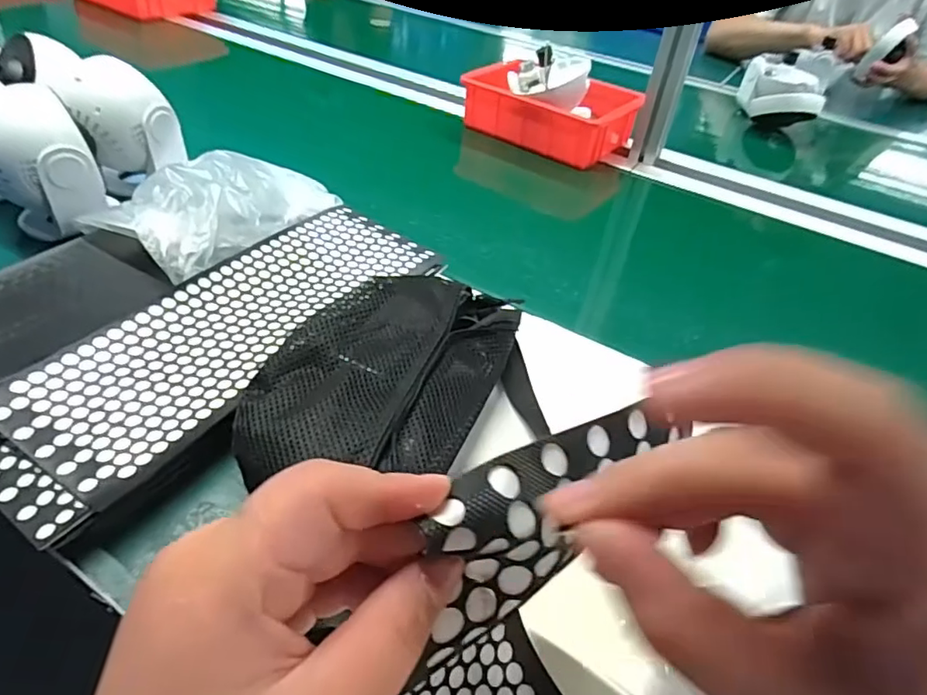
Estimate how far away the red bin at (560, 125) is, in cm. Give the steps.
Opposite edges: (460, 81), (631, 133)
Physical span ≈ 27.5 cm
Span in pixels = √((631 - 460)² + (133 - 81)²) = 179 px
Focal length ≈ 570 px
Depth = focal length × physical span / span in pixels = 570 × 27.5 / 179 = 87.6 cm
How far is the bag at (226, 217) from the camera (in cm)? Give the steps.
Opposite edges: (78, 222), (342, 202)
Physical span ≈ 26.0 cm
Span in pixels = √((342 - 78)² + (222 - 202)²) = 265 px
Depth = focal length × physical span / span in pixels = 570 × 26.0 / 265 = 55.9 cm
